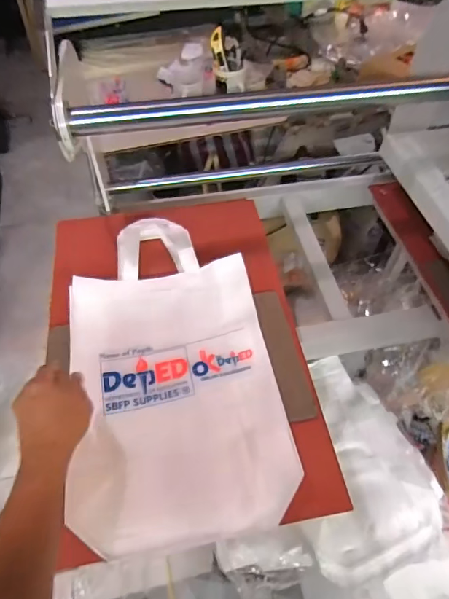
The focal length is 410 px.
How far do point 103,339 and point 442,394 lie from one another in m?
0.851

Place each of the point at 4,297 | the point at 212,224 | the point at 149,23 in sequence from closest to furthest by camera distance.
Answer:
the point at 212,224
the point at 149,23
the point at 4,297

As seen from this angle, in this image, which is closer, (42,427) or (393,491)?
(42,427)

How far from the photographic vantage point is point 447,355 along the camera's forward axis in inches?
40.08

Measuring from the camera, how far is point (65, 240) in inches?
31.60

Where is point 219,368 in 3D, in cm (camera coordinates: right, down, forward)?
(-0.7, 10.4, 61.7)

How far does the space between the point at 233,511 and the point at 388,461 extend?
21.10 inches

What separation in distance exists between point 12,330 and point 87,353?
1.216m

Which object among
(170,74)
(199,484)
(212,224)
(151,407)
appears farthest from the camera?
(170,74)

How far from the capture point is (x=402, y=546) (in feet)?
2.559

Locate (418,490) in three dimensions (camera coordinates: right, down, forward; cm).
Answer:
(40.0, 39.4, 84.5)

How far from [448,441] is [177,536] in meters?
0.773

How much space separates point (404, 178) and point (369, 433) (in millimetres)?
567

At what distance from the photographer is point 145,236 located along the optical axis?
78.8 cm

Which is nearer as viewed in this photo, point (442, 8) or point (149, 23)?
point (442, 8)

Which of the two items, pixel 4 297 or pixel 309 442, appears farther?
pixel 4 297

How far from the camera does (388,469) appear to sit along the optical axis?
88.3 cm

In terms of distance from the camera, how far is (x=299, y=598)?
1157mm

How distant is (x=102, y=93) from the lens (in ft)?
4.050

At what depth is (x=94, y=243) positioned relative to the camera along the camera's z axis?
0.818m

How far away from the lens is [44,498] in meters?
0.389

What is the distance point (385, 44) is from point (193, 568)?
5.854 ft

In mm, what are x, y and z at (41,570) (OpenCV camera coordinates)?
(-161, 239, 360)
